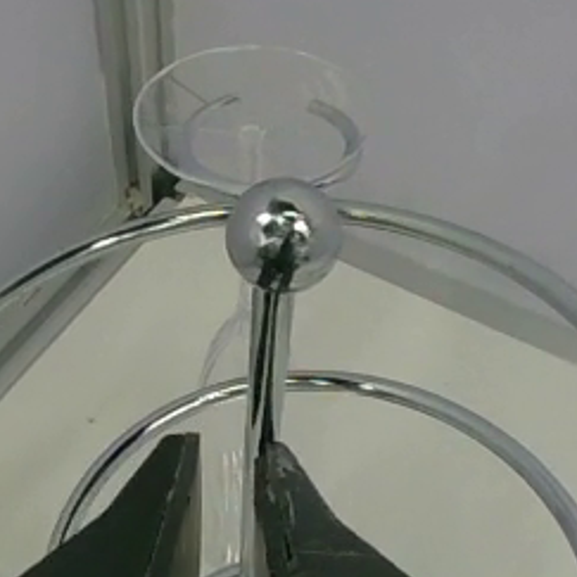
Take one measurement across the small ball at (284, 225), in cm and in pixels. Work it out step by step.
Actual span ≈ 1.4 cm
Edges: (284, 179), (284, 290)
Span in the image = 290 − 179 = 111 px
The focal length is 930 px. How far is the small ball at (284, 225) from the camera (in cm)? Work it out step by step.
Distance from the camera = focal length × actual span ÷ span in the image = 930 × 1.4 ÷ 111 = 11.7 cm
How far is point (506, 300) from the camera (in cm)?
51.2
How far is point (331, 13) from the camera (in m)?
0.461
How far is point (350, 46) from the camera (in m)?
0.468
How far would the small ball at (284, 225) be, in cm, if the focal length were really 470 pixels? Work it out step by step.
Distance from the camera = focal length × actual span ÷ span in the image = 470 × 1.4 ÷ 111 = 5.9 cm
